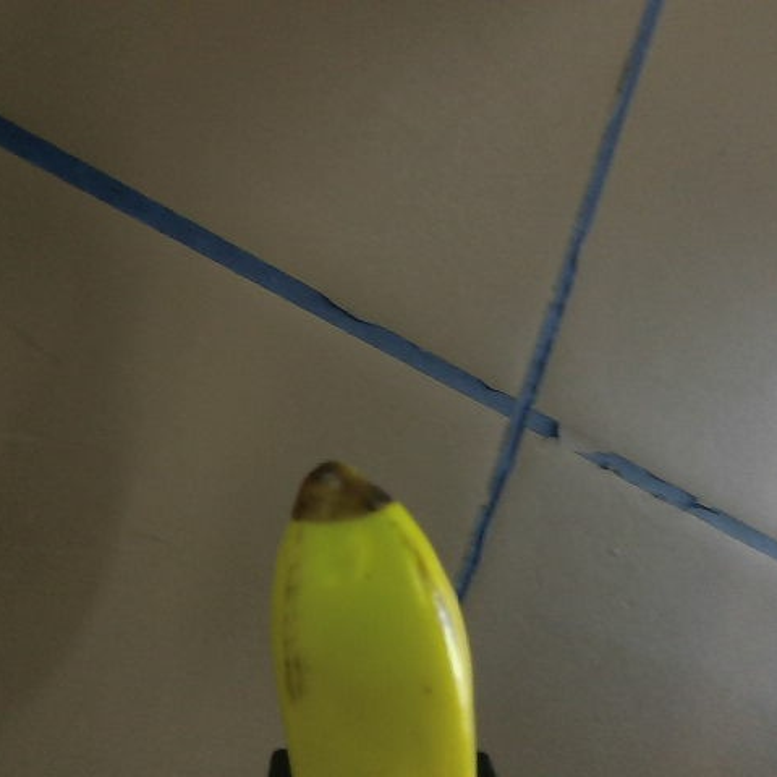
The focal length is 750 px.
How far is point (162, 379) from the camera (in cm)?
29.2
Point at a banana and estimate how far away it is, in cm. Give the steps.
Location: (373, 664)
Edges: (273, 625), (460, 616)
Apparent size = sqrt((460 - 273)^2 + (625 - 616)^2) = 187 px
Real size ≈ 3.4 cm
Distance = focal length * real size / apparent size = 750 * 3.4 / 187 = 13.6 cm
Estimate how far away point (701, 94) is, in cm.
40.8
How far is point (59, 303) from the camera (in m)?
0.276
